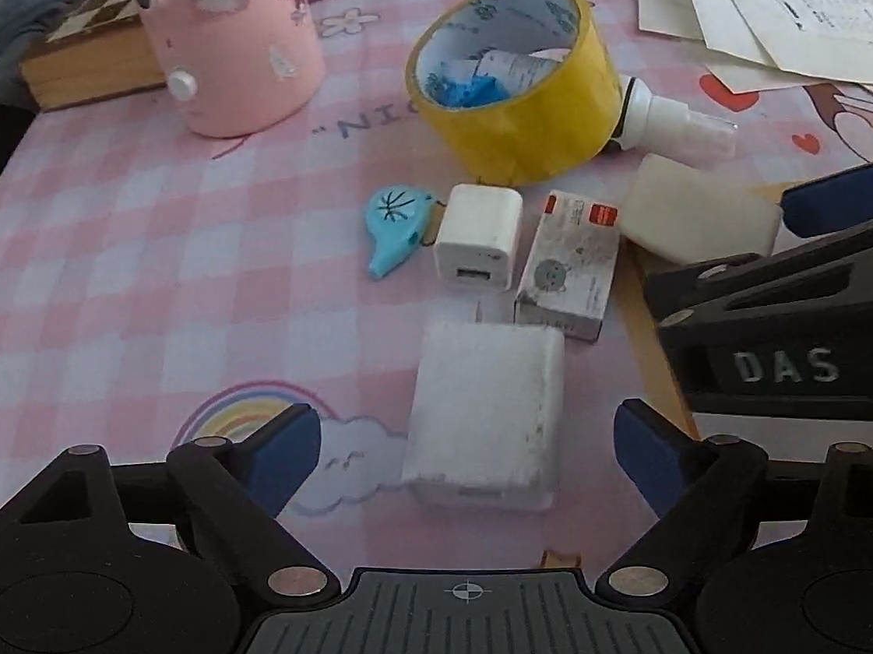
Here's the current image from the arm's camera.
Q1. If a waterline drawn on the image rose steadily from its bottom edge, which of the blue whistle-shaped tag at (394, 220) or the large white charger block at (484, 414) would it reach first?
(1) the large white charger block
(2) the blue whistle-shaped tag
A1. (1) the large white charger block

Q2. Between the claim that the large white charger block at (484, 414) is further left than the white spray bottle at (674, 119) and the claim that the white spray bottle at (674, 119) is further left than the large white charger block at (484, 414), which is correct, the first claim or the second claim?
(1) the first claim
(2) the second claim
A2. (1) the first claim

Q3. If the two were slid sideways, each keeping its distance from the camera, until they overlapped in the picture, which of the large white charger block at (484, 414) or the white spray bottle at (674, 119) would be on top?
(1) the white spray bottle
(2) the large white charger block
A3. (2) the large white charger block

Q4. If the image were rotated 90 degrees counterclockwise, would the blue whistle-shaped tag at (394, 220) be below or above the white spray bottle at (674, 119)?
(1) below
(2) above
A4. (1) below

